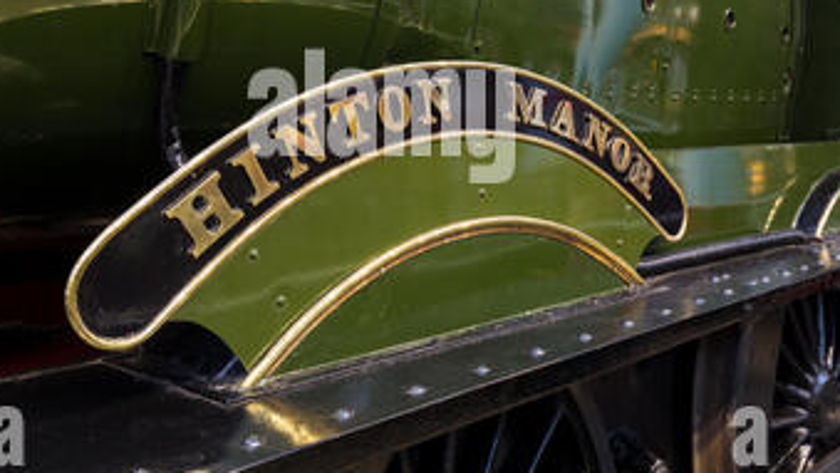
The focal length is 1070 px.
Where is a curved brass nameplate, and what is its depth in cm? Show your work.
Position in the image: (318, 157)
Opposite edges: (75, 266), (590, 102)
Span in pixels = √((590 − 75)² + (266 − 102)²) = 540 px
Physical span ≈ 140.0 cm
Distance from the camera = focal length × physical span ÷ span in pixels = 1070 × 140.0 ÷ 540 = 277.4 cm
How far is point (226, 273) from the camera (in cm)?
267.7
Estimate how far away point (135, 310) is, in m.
2.540
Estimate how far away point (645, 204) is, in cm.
384.4
